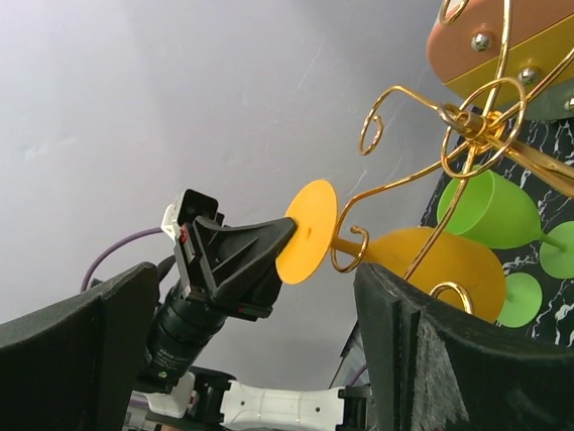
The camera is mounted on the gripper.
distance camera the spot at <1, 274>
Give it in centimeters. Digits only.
69.9

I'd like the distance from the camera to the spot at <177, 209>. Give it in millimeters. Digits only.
392

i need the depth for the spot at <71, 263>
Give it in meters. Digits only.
0.720

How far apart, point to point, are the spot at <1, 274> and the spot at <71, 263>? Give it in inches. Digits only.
4.8

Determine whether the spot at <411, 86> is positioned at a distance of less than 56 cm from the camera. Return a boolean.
False

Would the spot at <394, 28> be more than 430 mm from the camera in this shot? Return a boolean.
True

